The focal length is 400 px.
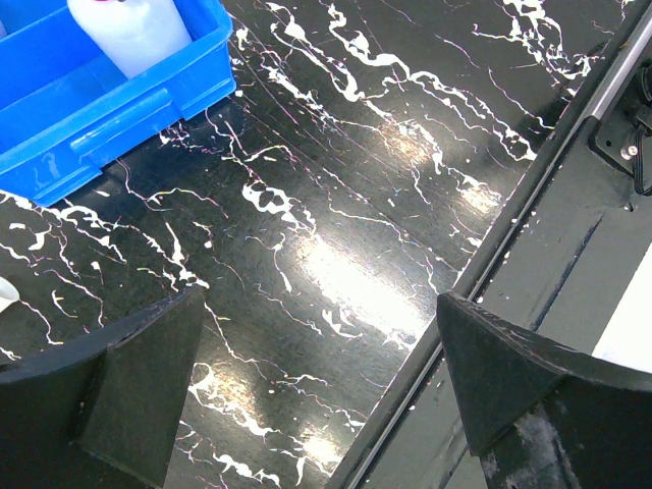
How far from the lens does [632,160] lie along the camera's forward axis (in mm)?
387

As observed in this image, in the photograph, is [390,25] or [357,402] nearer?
[357,402]

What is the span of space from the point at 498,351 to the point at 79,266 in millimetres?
327

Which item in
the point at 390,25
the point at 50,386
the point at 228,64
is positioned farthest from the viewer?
the point at 390,25

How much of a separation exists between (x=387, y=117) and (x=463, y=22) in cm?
12.9

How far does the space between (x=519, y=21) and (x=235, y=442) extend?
476mm

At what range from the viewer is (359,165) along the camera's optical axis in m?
0.358

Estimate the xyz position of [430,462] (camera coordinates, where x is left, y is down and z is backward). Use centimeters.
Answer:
(-8.9, 18.4, -33.9)

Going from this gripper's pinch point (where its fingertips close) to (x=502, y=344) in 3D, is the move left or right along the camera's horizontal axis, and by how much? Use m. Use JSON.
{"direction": "right", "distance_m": 0.045}

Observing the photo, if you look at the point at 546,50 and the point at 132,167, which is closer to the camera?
the point at 132,167

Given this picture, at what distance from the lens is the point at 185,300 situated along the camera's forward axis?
0.416 feet

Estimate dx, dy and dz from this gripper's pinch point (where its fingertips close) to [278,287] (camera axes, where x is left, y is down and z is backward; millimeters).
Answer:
(39, 14, -188)

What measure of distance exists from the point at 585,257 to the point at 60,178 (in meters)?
0.457

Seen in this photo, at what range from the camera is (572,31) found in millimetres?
403

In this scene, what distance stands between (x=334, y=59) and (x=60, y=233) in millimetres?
279

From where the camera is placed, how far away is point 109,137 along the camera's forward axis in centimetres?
27.6

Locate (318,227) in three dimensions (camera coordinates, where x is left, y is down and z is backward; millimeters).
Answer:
(8, -18, -347)

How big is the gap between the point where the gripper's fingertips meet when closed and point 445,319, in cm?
4.5

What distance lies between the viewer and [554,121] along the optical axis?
39.1cm

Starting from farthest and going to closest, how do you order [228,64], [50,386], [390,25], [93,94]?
[390,25]
[93,94]
[228,64]
[50,386]

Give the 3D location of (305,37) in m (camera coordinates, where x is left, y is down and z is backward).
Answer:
(0.021, -0.194, -0.363)

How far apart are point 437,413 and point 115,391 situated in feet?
1.042

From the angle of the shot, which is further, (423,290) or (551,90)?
(551,90)

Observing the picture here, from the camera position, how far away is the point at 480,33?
1.274 feet

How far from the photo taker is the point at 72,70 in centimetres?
32.9

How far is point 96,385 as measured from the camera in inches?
3.01

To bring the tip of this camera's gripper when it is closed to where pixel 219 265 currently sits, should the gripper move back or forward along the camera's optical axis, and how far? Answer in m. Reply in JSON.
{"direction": "forward", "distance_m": 0.184}
